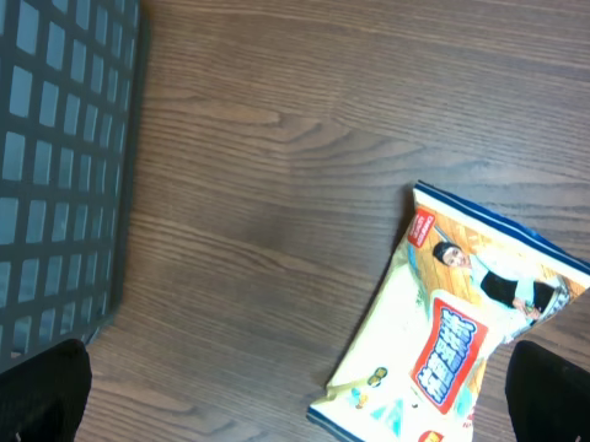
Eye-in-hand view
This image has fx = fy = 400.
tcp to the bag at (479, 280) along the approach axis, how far 16.4 centimetres.
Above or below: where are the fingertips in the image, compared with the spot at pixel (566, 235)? Below.
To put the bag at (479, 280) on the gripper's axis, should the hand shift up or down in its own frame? Down.
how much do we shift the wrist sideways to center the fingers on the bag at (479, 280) Right by 13.4 centimetres.
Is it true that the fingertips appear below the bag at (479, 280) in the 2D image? Yes.
